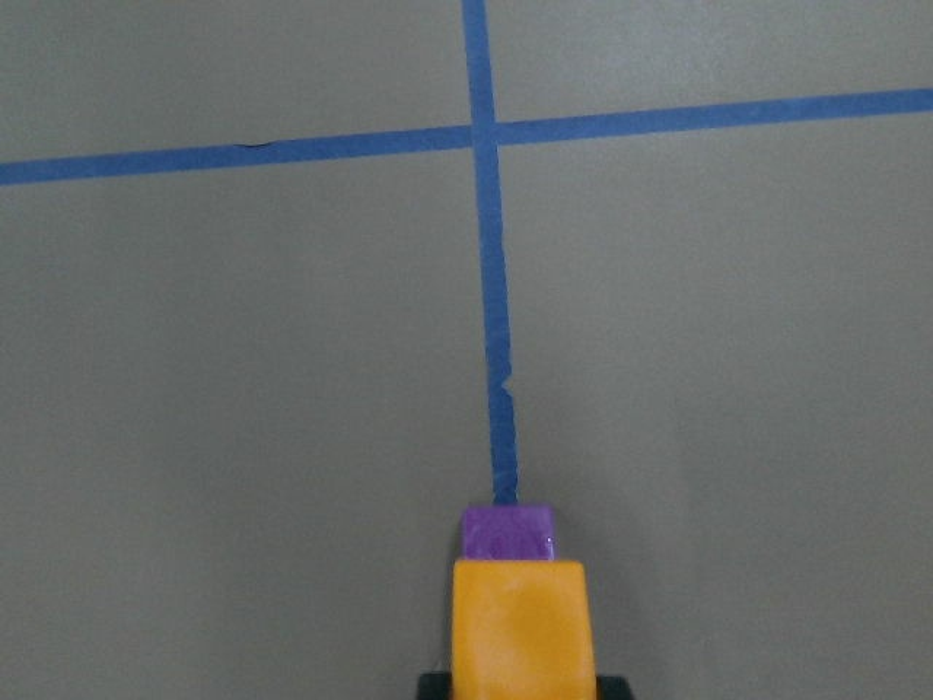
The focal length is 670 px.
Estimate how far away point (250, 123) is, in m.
0.29
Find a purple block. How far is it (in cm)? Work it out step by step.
Position in the image: (497, 531)
Opposite edges: (462, 532), (553, 532)
Size in the image = 553 - 462 = 91 px
Real size ≈ 3.2 cm
Distance from the camera = focal length * real size / size in the image = 670 * 3.2 / 91 = 23.6 cm
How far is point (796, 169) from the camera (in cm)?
27.2
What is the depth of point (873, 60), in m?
0.28
